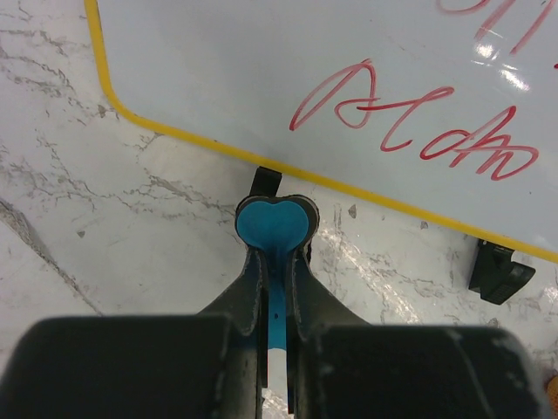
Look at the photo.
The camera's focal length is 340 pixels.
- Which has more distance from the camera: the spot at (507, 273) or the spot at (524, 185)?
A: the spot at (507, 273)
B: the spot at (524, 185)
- B
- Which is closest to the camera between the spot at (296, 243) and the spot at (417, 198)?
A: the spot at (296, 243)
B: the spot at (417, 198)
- A
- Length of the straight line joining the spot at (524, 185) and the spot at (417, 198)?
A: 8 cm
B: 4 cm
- A
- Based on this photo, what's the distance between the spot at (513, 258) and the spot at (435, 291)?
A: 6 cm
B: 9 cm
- A
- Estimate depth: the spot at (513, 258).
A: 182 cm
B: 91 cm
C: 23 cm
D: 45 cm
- C
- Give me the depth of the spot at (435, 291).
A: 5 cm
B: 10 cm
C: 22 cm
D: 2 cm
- C
